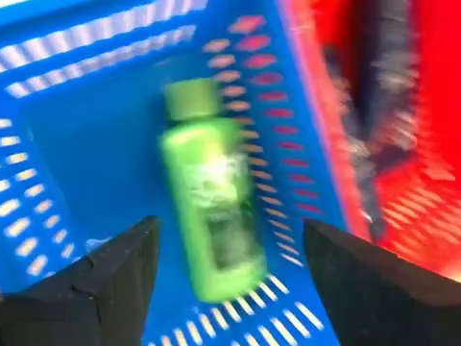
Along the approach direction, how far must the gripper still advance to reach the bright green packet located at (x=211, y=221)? 0.019 meters in the pointing direction.
